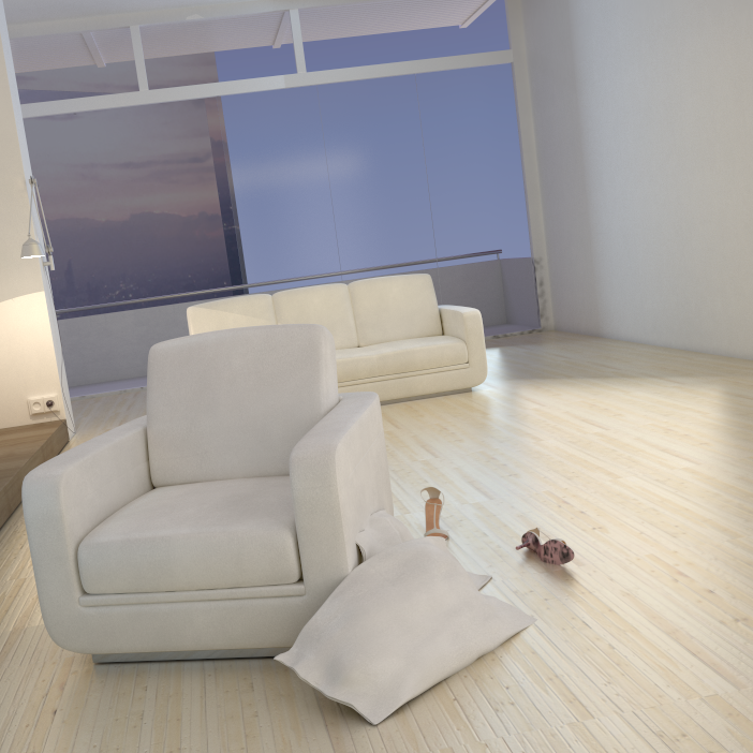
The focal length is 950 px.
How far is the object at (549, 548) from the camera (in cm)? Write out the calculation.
Opposite edges: (521, 537), (572, 560)
Actual size ≈ 18.0 cm
Size in the image = √((572 − 521)² + (560 − 537)²) = 56 px
Distance = focal length × actual size / size in the image = 950 × 18.0 / 56 = 305.4 cm
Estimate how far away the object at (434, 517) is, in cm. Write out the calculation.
Opposite edges: (432, 486), (436, 536)
Actual size ≈ 18.5 cm
Size in the image = √((436 − 432)² + (536 − 486)²) = 50 px
Distance = focal length × actual size / size in the image = 950 × 18.5 / 50 = 351.5 cm
